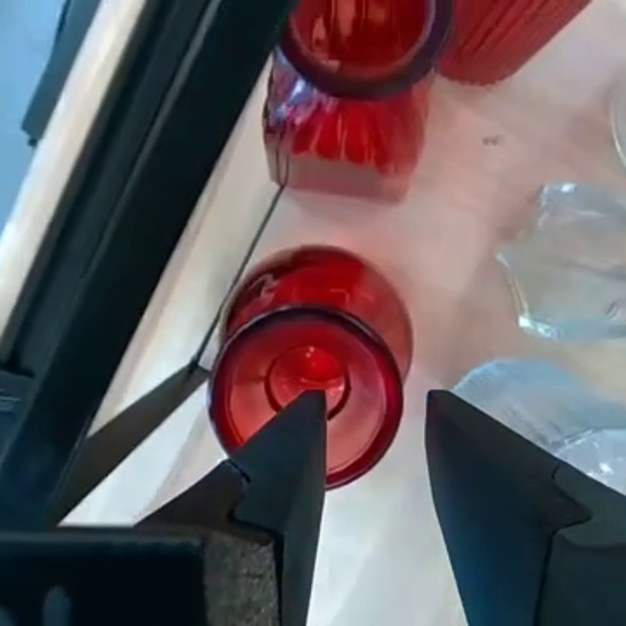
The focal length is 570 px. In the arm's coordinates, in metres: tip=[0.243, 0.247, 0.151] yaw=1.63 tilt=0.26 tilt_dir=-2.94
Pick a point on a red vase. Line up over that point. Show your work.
Red vase: at (319, 336)
Spot straight below the gripper: (381, 400)
Offset right in the image ≈ -0.013 m
Offset up in the image ≈ 0.014 m
Image right, in the arm's axes = (cos(yaw), sin(yaw)) = (cos(1.63), sin(1.63)) = (-0.059, 0.998)
Image up, in the arm's axes = (-sin(yaw), cos(yaw)) = (-0.998, -0.059)
Move = offset right * image right + offset up * image up = -0.013 * (-0.059, 0.998) + 0.014 * (-0.998, -0.059) = (-0.013, -0.014) m
Target = tip + move = (0.243, 0.247) + (-0.013, -0.014) = (0.230, 0.233) m
Length of the move = sqrt((-0.013)^2 + (-0.014)^2) = 0.019 m
Lined up already (within 0.02 m)? 0.019 < 0.02, so yes
